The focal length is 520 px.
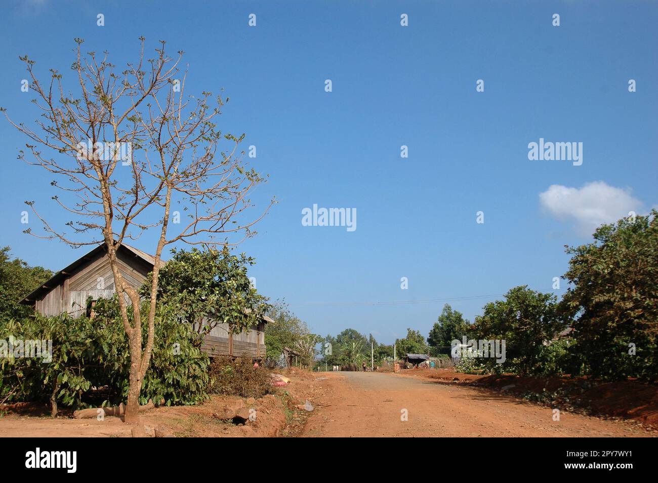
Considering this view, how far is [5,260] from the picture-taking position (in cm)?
3173

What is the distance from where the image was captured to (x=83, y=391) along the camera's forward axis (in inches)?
439

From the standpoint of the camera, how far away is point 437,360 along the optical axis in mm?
57062

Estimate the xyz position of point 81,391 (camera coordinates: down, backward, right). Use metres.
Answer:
(3.21, -11.11, -5.31)

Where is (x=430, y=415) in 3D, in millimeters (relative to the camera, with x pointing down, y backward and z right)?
(4392, -13039, 2556)

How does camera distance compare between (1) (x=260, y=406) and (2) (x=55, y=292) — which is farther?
(2) (x=55, y=292)

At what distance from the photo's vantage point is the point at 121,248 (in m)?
19.7

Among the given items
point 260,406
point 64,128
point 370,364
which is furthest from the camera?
point 370,364

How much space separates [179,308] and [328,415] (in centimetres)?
533

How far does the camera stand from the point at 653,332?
13.2 metres

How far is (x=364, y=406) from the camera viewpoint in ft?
53.5

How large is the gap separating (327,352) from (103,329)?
221 ft

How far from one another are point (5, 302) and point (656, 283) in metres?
31.0

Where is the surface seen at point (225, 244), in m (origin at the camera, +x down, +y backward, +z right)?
(0.07, -11.25, -2.25)

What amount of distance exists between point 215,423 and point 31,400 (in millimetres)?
4591

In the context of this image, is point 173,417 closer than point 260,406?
Yes

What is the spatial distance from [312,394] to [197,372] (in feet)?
36.2

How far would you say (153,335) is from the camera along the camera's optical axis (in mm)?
10164

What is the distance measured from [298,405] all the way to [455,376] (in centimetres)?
1802

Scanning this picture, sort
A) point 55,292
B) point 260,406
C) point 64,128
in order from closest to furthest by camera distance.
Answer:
1. point 64,128
2. point 260,406
3. point 55,292

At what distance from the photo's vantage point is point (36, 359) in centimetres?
1088

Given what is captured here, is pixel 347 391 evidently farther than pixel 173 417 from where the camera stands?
Yes

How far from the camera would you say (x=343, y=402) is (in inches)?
711
